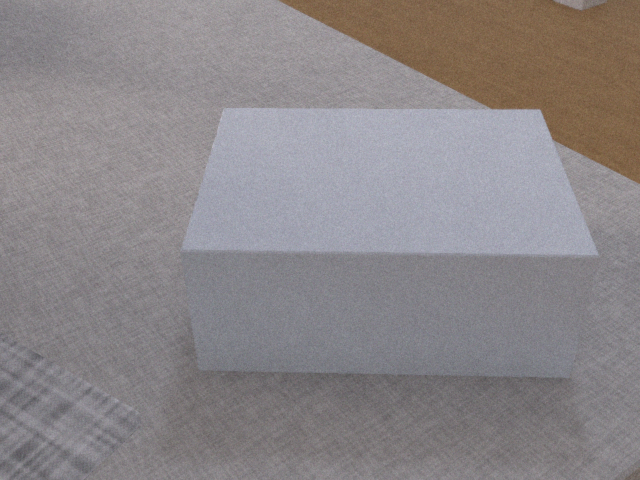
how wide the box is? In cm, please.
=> 18.0cm
